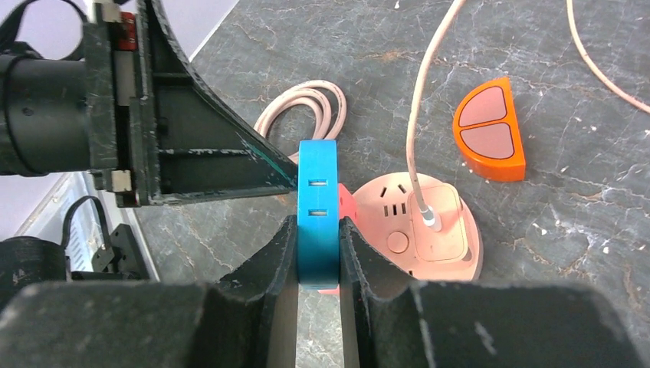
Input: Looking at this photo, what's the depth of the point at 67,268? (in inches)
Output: About 11.9 inches
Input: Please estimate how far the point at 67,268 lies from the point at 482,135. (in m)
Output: About 0.368 meters
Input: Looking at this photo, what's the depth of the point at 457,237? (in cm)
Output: About 19.7 centimeters
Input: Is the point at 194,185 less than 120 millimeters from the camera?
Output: Nope
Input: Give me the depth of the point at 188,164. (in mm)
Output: About 170 millimeters
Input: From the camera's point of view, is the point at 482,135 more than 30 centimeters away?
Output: Nope
